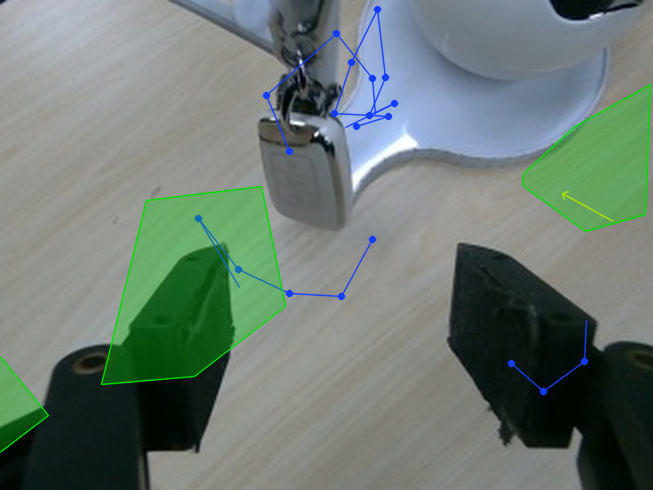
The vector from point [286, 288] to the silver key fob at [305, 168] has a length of 0.11 metres.
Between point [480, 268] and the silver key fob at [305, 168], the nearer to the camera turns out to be point [480, 268].
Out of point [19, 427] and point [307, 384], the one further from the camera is point [307, 384].
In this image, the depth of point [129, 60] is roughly 0.32 metres.
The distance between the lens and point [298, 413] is 0.27 metres.
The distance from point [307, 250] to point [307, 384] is 0.08 metres.
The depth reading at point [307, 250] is 0.29 metres.
